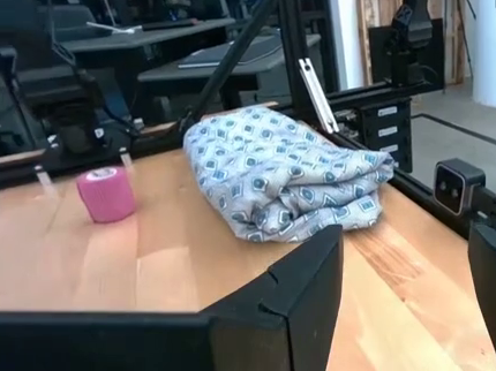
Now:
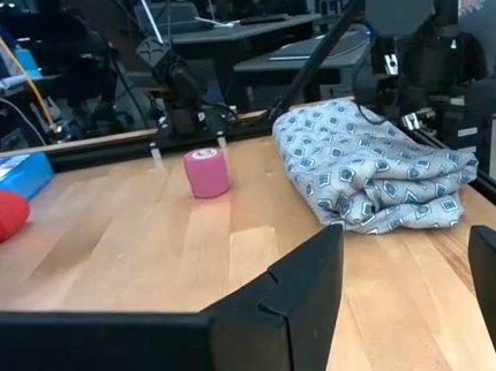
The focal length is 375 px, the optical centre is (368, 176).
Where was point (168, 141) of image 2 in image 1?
[60, 162]
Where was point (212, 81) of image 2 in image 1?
[115, 92]
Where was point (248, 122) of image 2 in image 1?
[156, 136]
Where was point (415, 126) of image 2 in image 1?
[335, 129]
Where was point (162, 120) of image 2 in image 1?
[51, 139]
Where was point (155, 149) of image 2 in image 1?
[42, 172]
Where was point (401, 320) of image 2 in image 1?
hidden
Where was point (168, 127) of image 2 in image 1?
[59, 146]
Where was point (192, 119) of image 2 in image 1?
[87, 136]
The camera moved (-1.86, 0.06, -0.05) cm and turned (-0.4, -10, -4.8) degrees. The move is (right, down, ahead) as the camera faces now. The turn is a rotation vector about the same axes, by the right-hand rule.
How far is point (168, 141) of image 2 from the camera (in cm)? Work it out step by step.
Match in image 1: (60, 162)
Lens distortion: small
Corrected for the turn = (60, 162) rotated by (0.4, 10, 4.8) degrees = (159, 141)
Parallax in x = 159 - 168 = -9 px, too small to triangulate
Estimated depth ≈ 62.7 cm
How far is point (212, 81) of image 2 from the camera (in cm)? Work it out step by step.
Match in image 1: (115, 92)
Lens distortion: small
Corrected for the turn = (115, 92) rotated by (0.4, 10, 4.8) degrees = (208, 81)
Parallax in x = 208 - 212 = -4 px, too small to triangulate
Estimated depth ≈ 100.8 cm
